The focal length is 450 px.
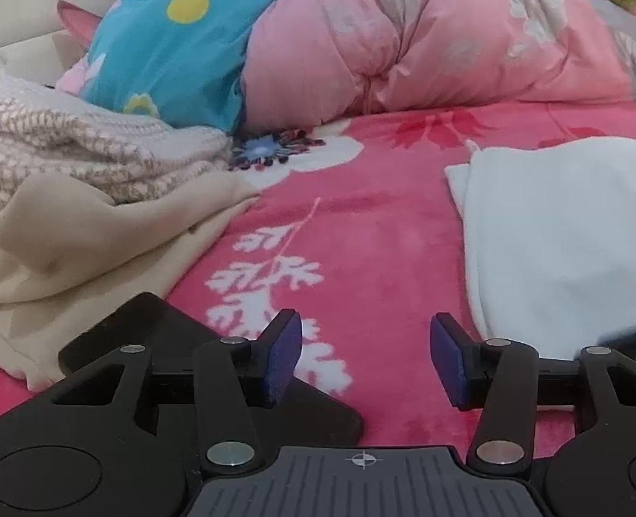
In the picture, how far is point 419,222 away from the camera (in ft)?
1.070

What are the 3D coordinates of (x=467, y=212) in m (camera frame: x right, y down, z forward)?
(0.100, -0.030, 0.293)

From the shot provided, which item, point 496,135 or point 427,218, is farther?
point 496,135

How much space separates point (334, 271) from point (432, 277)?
0.202 feet

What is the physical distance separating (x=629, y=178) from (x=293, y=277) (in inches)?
11.03

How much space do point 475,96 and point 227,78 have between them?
12.20 inches

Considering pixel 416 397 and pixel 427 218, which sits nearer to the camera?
pixel 416 397

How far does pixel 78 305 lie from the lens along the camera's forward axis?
0.255 m

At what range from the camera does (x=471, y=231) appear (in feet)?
0.891

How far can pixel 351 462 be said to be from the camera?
63mm

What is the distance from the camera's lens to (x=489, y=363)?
101 millimetres

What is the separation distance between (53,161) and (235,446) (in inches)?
12.44

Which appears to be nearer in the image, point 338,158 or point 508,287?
point 508,287

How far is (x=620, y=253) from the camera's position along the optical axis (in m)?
0.225

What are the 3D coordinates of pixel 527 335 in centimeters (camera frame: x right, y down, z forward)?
(9.6, 3.8, 19.4)

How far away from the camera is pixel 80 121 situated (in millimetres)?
309

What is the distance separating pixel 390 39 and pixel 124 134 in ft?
1.141

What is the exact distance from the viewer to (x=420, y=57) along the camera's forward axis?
505 mm

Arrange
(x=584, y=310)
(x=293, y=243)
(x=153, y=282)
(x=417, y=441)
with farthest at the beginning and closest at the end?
(x=293, y=243) > (x=153, y=282) > (x=584, y=310) > (x=417, y=441)

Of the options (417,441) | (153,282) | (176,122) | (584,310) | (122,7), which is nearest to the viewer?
(417,441)

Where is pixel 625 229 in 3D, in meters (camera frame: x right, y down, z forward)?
(0.197, -0.014, 0.245)

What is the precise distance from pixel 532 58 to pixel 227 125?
387 mm

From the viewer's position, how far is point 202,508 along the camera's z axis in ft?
0.176
